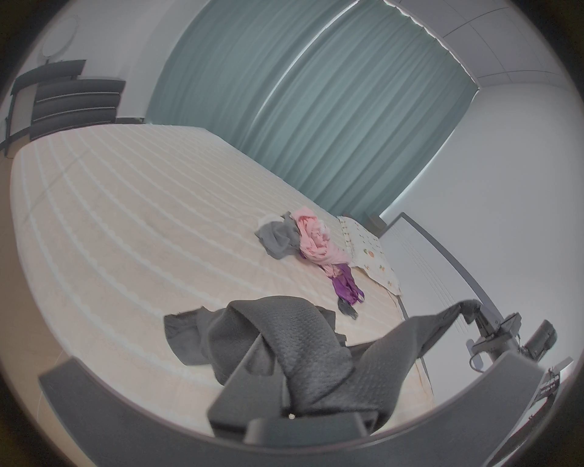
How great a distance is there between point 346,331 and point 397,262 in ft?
2.83

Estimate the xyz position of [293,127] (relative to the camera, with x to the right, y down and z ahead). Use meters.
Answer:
(0.026, -1.026, 1.357)

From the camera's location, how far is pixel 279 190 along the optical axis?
104.7 centimetres

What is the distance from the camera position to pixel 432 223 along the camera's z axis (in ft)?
3.06

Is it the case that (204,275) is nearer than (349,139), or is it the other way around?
(204,275)

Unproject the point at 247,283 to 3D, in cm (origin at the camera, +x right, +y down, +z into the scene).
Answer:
(-11.1, 12.7, 38.2)

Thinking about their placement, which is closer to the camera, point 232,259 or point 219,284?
point 219,284

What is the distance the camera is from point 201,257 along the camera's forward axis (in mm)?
354

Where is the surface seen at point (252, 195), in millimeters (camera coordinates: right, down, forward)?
(-192, -182, 751)

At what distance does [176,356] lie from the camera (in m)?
0.18

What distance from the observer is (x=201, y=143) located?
870mm

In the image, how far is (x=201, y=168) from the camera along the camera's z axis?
64.6 centimetres

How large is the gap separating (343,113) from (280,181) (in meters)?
0.92

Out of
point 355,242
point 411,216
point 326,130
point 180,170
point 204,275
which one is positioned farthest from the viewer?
point 326,130

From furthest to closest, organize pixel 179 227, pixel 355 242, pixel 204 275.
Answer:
1. pixel 355 242
2. pixel 179 227
3. pixel 204 275

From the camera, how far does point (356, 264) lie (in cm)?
81.6

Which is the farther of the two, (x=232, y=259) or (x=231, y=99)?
(x=231, y=99)

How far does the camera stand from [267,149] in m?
1.49

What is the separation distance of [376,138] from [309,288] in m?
1.57

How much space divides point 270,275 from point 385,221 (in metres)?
1.50

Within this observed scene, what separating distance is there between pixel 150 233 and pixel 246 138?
1521mm

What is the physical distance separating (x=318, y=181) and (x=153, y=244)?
1.54 meters

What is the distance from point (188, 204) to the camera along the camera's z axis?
1.463ft
